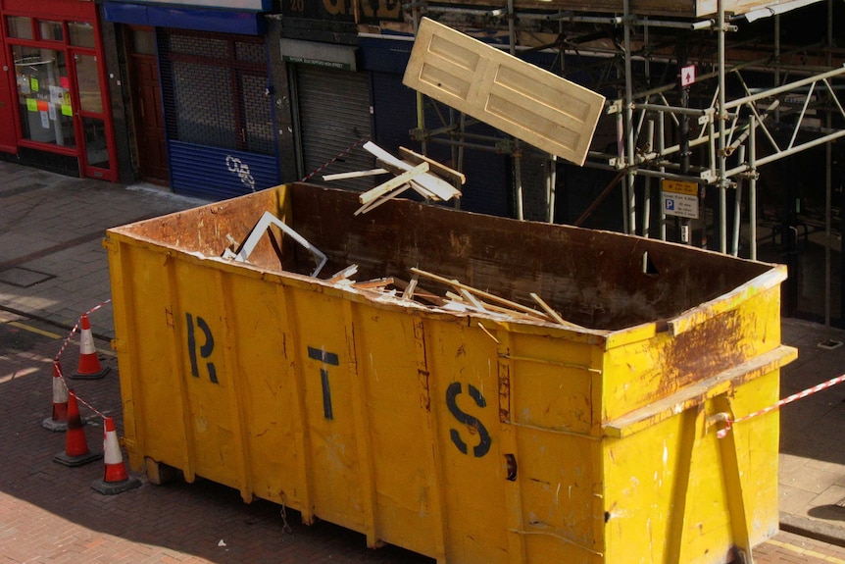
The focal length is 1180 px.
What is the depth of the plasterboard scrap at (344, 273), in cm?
1047.3
